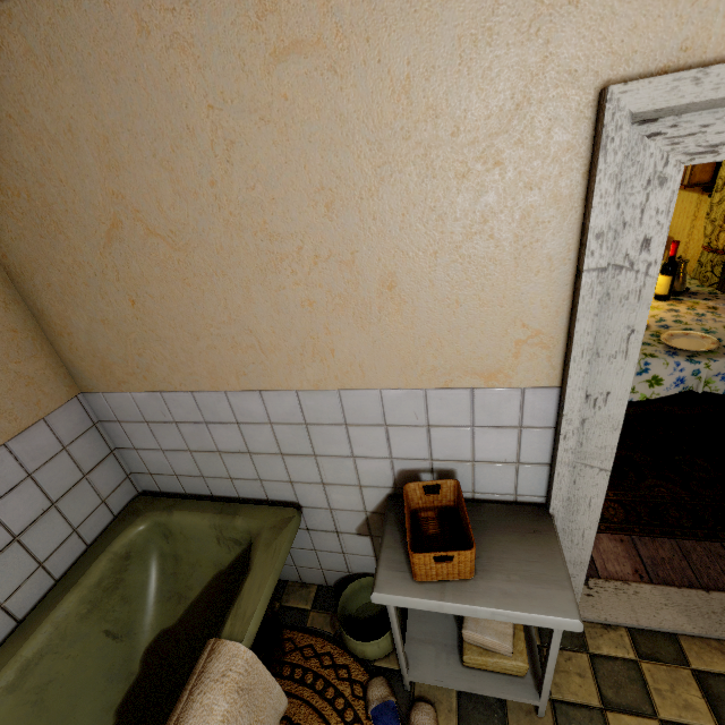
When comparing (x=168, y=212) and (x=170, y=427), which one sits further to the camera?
(x=170, y=427)

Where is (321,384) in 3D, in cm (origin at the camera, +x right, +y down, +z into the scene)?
(-17, 9, 148)

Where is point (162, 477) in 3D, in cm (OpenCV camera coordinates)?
(-112, 65, 204)

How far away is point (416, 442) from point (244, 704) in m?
1.10

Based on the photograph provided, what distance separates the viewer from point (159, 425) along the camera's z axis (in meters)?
1.82

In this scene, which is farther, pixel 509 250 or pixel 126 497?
pixel 126 497

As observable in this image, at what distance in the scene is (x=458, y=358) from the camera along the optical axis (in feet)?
4.23

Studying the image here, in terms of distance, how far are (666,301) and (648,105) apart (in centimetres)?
286

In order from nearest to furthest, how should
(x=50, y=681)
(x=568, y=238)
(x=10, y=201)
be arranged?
(x=568, y=238) → (x=10, y=201) → (x=50, y=681)

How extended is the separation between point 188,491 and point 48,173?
160cm

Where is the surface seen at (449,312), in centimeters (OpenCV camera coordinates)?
(29, -17, 121)

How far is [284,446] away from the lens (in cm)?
171

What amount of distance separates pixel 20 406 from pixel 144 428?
1.59 ft

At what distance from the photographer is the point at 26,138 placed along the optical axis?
3.98 ft

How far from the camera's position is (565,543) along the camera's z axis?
1.63 metres

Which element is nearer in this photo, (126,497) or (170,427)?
(170,427)

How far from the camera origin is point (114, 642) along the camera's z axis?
176 centimetres

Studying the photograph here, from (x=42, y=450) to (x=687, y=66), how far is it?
256 centimetres

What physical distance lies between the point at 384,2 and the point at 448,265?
652 mm

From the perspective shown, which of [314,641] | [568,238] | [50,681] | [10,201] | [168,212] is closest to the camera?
[568,238]

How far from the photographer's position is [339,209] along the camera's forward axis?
112 centimetres

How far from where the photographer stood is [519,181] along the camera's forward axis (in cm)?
99

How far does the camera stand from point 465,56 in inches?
34.6
